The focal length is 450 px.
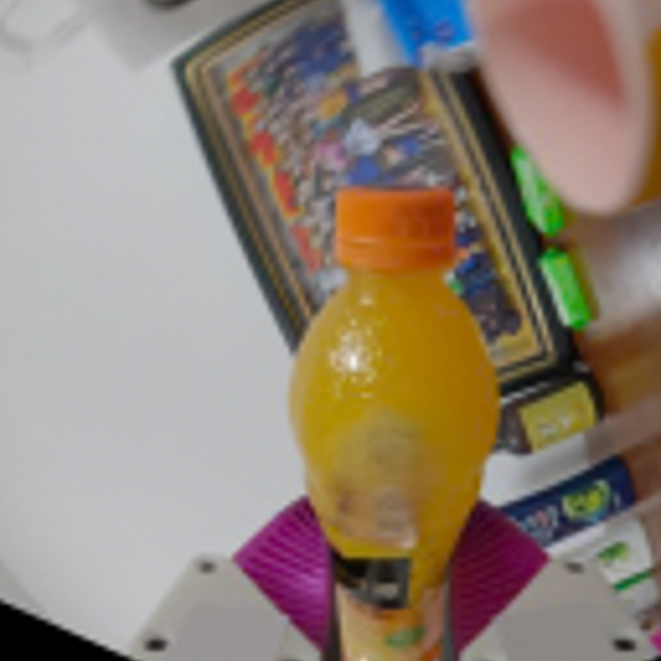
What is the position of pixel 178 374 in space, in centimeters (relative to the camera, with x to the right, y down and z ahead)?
(-25.8, 7.4, 72.8)

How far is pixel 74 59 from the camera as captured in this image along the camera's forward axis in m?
0.61

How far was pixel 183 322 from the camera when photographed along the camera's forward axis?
703 millimetres

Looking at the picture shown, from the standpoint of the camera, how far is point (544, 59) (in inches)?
4.77

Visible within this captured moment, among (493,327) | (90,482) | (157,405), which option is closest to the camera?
(493,327)

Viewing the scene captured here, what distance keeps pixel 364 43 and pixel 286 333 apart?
0.38 metres

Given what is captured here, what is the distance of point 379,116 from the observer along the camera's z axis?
0.51 m

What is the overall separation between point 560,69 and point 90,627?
1.73 metres

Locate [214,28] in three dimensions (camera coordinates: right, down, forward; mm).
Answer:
(-175, -404, 497)

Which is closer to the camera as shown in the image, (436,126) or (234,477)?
(436,126)

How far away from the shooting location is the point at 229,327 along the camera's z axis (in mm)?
691

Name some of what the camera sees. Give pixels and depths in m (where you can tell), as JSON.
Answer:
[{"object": "orange bottle", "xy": [395, 405]}, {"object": "pink cup", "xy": [632, 28], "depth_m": 0.053}]

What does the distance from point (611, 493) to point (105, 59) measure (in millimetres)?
1010

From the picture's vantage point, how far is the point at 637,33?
5.3cm

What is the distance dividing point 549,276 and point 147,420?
2.279ft

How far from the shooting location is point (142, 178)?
0.65m

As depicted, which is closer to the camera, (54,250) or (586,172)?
(586,172)

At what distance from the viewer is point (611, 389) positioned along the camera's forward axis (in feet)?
1.42
